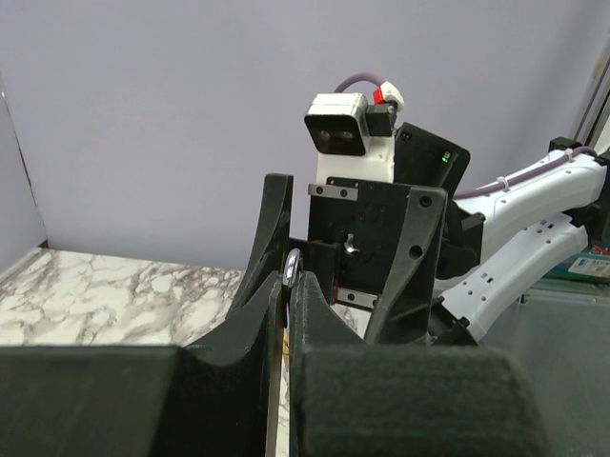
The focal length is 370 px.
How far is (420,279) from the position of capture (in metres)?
0.232

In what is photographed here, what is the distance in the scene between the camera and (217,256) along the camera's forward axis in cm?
82.9

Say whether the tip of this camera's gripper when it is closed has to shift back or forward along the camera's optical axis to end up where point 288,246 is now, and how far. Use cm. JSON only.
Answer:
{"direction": "forward", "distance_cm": 13.1}

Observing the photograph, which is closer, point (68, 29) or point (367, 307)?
point (367, 307)

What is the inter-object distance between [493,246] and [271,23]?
48.7cm

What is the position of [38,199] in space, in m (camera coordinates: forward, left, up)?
(0.792, 0.578, 0.073)

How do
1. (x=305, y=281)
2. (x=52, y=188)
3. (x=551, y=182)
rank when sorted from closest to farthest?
(x=305, y=281), (x=551, y=182), (x=52, y=188)

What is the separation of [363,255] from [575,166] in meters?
0.312

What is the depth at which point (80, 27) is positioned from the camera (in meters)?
0.625

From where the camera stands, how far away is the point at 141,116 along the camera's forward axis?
0.692m

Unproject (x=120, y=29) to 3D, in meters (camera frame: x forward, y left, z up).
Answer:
(0.623, 0.317, 0.344)

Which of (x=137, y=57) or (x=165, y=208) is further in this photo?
(x=165, y=208)

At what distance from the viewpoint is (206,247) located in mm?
820

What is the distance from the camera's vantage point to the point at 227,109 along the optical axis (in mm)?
676

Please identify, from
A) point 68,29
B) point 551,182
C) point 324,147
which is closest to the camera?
point 324,147

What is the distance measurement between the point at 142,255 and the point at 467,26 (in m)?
0.776

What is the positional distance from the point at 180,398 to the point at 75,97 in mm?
816

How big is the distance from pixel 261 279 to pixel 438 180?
0.566ft

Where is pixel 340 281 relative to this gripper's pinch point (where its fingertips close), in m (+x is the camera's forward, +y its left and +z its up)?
(0.138, -0.032, -0.018)

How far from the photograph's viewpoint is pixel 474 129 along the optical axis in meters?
0.667

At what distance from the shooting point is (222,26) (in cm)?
61.1

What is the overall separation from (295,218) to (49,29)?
54.5cm

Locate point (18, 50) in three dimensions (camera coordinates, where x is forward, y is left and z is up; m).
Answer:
(0.649, 0.509, 0.321)

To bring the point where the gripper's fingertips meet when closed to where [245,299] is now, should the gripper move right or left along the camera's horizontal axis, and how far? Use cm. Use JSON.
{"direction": "left", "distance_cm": 3.3}

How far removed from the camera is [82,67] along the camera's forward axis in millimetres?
656

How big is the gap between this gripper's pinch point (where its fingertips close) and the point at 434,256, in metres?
0.117

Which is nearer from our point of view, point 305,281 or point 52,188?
point 305,281
